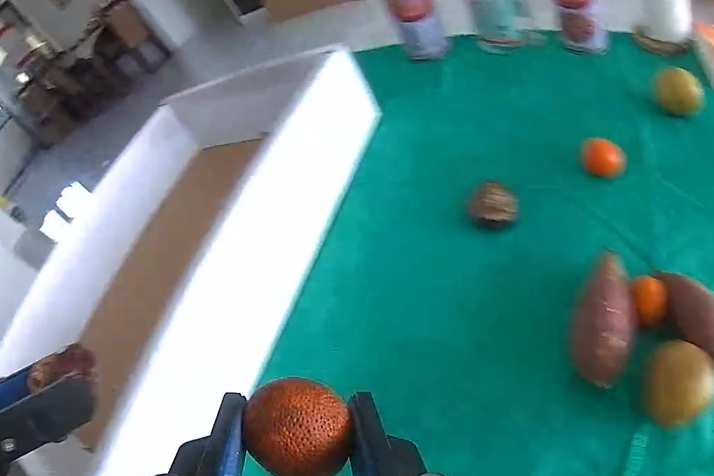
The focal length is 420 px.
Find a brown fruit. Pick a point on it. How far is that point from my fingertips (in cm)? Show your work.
Where the fingertips would meet: at (298, 413), depth ~ 12.9 cm
Brown fruit: at (297, 430), depth ~ 10.3 cm
Forward = object depth - fingertip depth = 10.3 - 12.9 = -2.6 cm
Right of the fingertips ~ 0.0 cm
Down from the fingertips ~ -0.3 cm
Straight-line distance = sqrt(forward**2 + right**2 + down**2) = sqrt((-2.6)**2 + 0.0**2 + (-0.3)**2) = 2.6 cm
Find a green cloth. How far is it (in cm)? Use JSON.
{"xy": [439, 315], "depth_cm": 28.4}
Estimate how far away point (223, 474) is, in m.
0.081
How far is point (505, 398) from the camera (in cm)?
23.0
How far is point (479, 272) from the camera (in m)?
0.285
